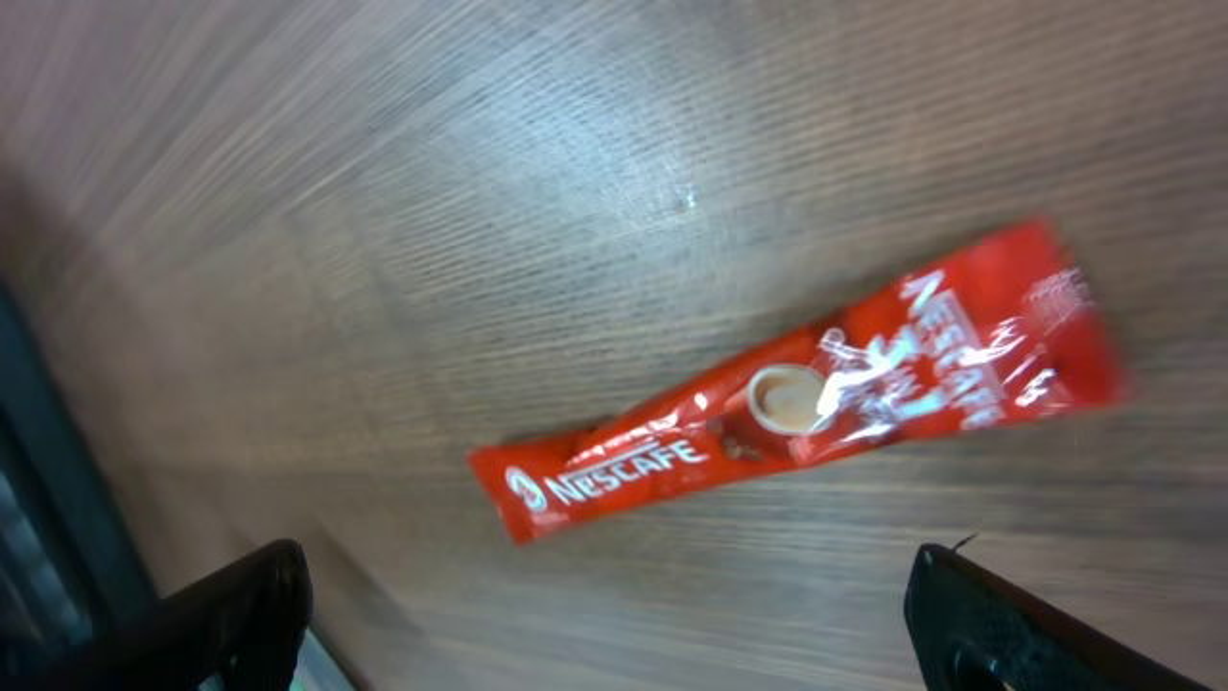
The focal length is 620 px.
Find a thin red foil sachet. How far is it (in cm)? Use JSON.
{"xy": [969, 352], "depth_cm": 11.4}
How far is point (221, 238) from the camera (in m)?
0.247
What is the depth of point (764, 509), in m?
0.155
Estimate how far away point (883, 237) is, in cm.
11.8
